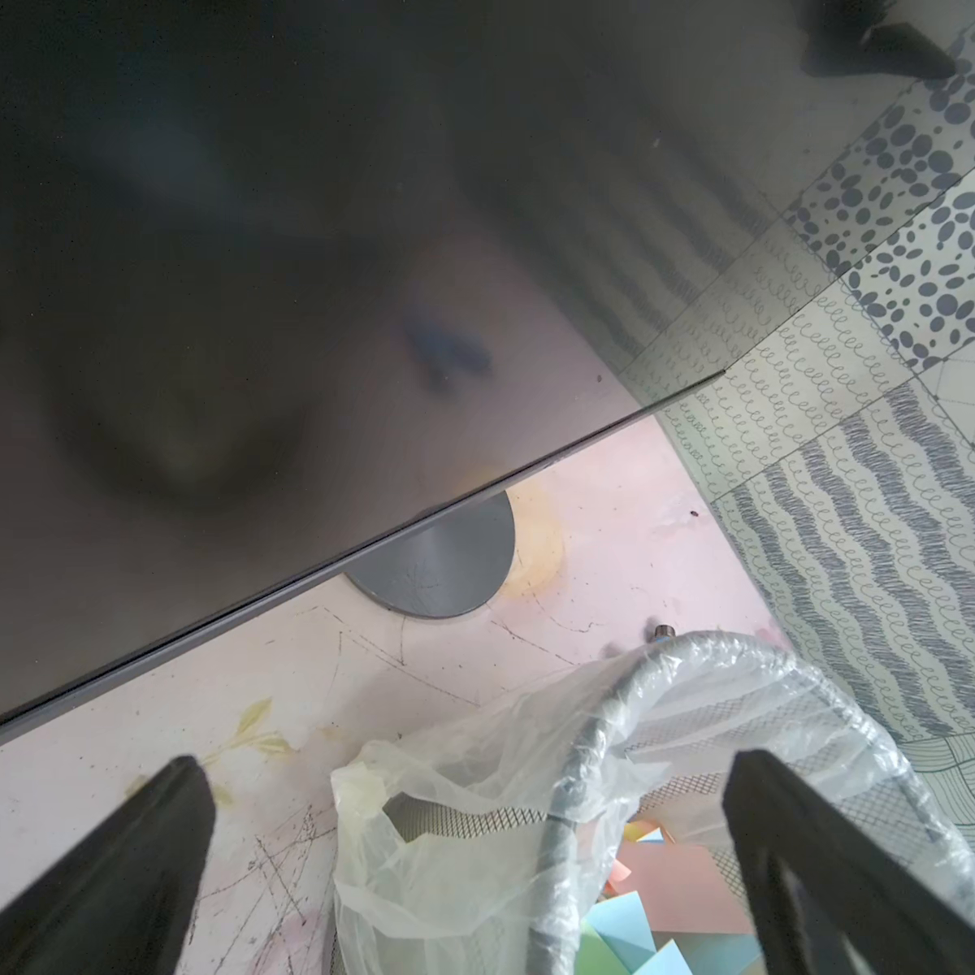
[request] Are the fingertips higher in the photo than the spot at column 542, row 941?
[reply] yes
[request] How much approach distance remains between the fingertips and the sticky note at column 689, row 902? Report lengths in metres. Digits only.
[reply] 0.095
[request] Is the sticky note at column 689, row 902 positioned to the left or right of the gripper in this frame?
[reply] right
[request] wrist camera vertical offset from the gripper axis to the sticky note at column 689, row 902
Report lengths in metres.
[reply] 0.221 down
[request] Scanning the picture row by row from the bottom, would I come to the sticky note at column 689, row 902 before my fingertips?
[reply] yes
